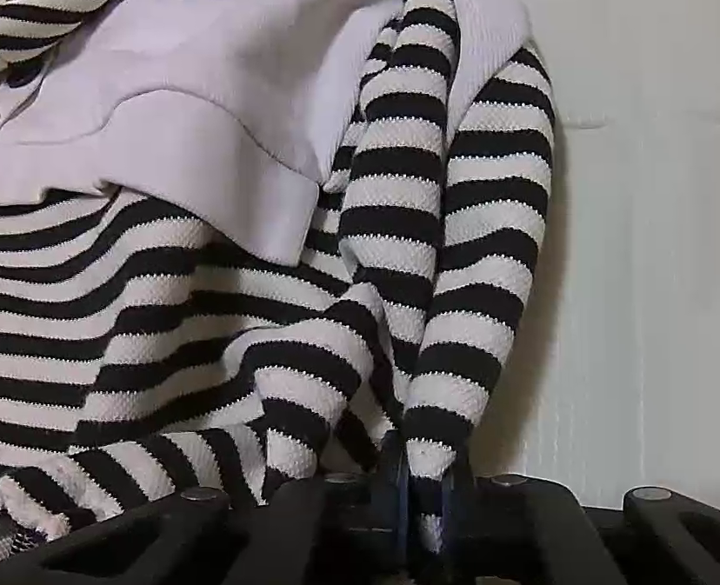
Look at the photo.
straight-line distance the surface at column 273, row 279 to the surface at column 352, row 9: 10 cm
camera-to-surface at column 436, row 182 distance: 18 cm
nearest to cam (the surface at column 352, row 9|the surface at column 575, row 276): the surface at column 575, row 276
d(the surface at column 575, row 276, the surface at column 98, row 420): 14 cm
